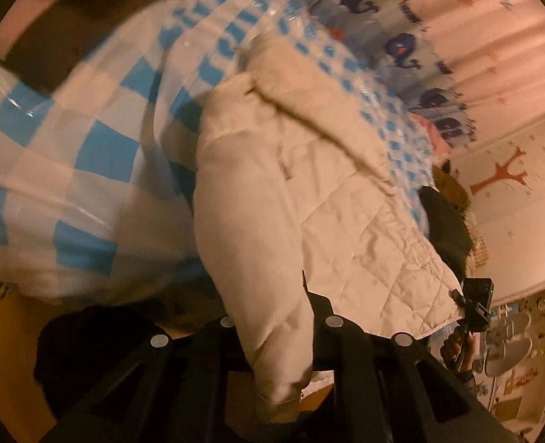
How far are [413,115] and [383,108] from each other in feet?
1.940

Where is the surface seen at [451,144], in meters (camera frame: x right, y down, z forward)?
(1.438, -0.624, 1.359)

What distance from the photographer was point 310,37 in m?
0.603

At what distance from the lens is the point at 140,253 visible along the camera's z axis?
167 millimetres

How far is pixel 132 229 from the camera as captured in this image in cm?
16.3

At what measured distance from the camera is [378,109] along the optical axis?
0.802m

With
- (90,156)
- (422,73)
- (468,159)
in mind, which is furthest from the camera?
(468,159)

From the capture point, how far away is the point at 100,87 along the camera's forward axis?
150 millimetres

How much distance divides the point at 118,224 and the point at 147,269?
0.152ft

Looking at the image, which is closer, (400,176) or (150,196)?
(150,196)

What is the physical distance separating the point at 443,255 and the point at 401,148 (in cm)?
48.4

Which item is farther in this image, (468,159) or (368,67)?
(468,159)

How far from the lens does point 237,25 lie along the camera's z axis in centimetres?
38.7

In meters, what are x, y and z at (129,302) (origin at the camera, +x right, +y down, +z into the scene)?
(-0.131, 0.074, 0.172)

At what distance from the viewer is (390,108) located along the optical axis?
2.790 ft

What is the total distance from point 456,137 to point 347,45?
1.166 metres

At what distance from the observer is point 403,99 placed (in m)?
1.073
